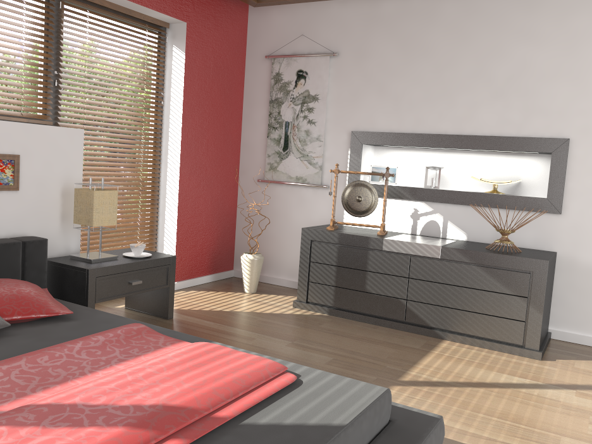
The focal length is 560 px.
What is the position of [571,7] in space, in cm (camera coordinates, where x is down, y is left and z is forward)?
(-142, -183, 370)

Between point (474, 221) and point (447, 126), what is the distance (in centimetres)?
72

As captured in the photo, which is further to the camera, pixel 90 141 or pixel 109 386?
pixel 90 141

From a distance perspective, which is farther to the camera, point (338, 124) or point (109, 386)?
point (338, 124)

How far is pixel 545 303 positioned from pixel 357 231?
139 centimetres

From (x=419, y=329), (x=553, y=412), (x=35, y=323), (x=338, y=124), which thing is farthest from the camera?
(x=338, y=124)

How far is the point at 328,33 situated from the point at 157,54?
1.39 m

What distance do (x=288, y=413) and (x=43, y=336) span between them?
1.15 m

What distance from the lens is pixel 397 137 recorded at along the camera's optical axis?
14.2 ft

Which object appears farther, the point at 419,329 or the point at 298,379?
the point at 419,329

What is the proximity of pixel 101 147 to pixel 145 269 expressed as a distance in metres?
1.07

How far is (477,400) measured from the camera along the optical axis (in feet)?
8.90

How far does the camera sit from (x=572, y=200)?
12.3 feet

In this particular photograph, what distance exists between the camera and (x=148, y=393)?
1.70 metres

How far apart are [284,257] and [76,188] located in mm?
2069

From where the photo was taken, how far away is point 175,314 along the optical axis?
3.85 m

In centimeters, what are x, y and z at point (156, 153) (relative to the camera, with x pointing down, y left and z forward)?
(-54, 110, 444)

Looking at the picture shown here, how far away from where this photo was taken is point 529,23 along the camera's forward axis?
3828mm

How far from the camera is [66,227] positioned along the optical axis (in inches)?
136

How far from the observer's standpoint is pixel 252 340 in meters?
3.39

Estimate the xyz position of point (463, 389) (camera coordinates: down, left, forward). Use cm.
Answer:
(85, -85, 284)

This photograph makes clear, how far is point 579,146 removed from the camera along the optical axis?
12.2 ft

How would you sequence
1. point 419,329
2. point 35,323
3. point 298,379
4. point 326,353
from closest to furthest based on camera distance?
point 298,379
point 35,323
point 326,353
point 419,329
